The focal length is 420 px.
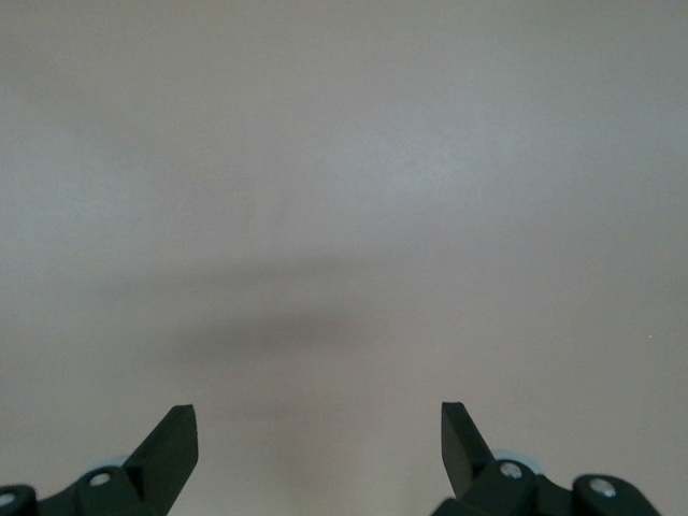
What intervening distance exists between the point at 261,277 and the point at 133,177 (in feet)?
0.783

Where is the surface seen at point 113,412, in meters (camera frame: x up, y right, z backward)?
(-0.245, -0.374, -0.661)

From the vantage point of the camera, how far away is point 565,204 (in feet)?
1.933

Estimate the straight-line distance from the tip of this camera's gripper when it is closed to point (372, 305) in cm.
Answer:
45.9

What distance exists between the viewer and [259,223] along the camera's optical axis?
61.1 centimetres

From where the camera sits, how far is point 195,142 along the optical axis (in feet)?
1.965

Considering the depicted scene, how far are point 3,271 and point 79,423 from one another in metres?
0.266

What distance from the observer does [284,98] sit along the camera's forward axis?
23.06 inches

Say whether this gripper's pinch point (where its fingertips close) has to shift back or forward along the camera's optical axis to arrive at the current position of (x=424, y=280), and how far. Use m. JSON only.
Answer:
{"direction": "forward", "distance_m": 0.448}

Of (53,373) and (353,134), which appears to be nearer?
(353,134)

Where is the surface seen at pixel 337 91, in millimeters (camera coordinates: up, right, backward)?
(235, -14, -582)

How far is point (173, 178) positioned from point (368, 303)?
0.340 m

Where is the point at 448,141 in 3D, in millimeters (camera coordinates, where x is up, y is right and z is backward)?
(167, 144, -584)

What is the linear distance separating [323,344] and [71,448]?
454 millimetres

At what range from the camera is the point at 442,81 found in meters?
0.574

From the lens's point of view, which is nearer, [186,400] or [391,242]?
[391,242]

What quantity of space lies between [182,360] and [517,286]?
1.709ft

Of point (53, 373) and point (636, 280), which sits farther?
point (53, 373)

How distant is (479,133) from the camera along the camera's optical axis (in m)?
0.581

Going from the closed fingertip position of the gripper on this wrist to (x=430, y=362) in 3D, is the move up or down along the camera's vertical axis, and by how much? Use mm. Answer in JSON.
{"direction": "down", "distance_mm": 96}

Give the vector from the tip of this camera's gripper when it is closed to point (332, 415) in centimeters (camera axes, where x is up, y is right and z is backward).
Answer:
(-18.3, -1.1, -48.2)

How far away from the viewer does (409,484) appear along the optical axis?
0.657 meters

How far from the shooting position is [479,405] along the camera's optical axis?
634 millimetres

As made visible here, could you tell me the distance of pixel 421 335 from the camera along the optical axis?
623mm

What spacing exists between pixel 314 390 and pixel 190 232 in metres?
0.304
